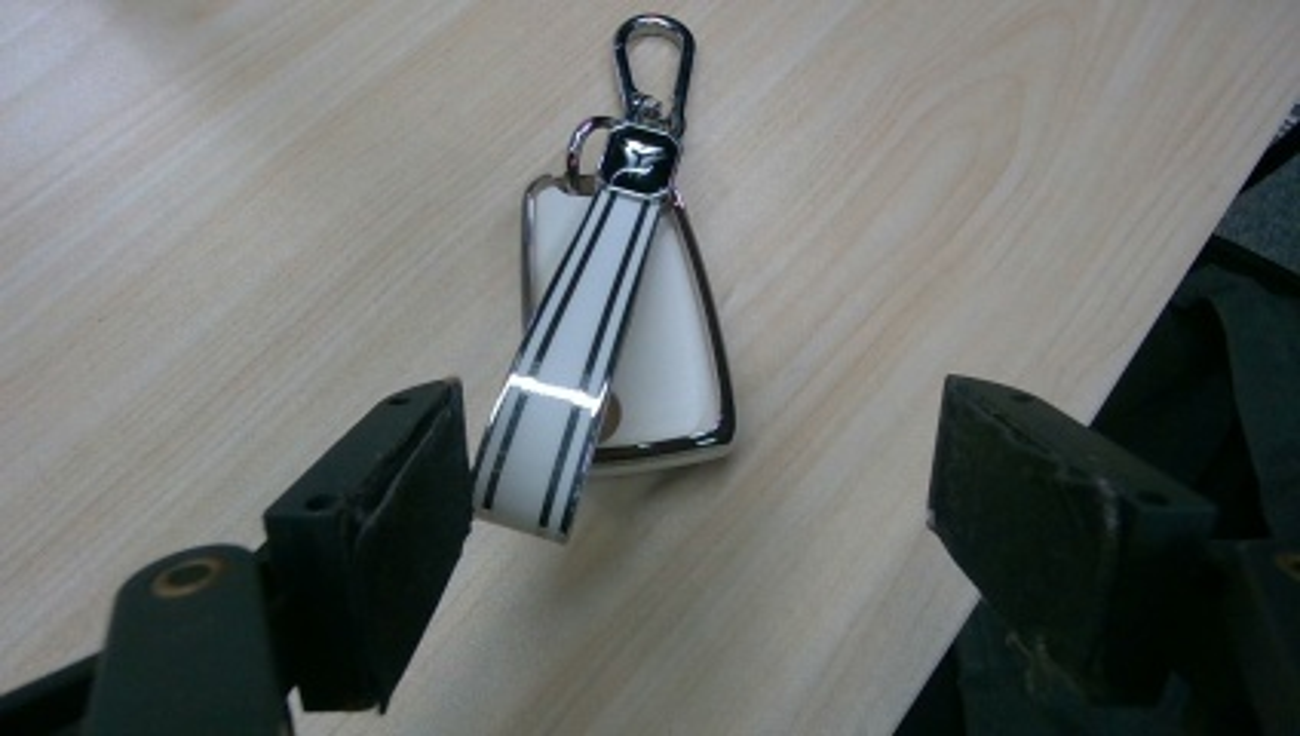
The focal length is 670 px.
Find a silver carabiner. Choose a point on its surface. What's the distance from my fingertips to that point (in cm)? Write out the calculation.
Where the fingertips would meet: at (710, 406), depth: about 11.2 cm
Silver carabiner: at (633, 29), depth: about 17.8 cm
Ahead = object depth - fingertip depth = 17.8 - 11.2 = 6.6 cm
Right of the fingertips: about -1.4 cm
Down from the fingertips: about -9.8 cm
Distance = sqrt(ahead^2 + right^2 + down^2) = sqrt(6.6^2 + (-1.4)^2 + (-9.8)^2) = 11.9 cm
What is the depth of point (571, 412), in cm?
11.0
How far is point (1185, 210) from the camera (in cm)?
16.6
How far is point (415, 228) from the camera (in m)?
0.156
